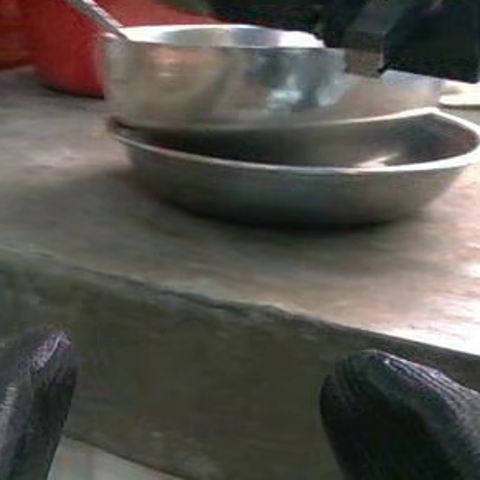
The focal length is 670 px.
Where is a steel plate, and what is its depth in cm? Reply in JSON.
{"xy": [314, 172], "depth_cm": 23.6}
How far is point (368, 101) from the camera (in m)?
0.25
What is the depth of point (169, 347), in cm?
22.3
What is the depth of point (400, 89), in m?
0.26
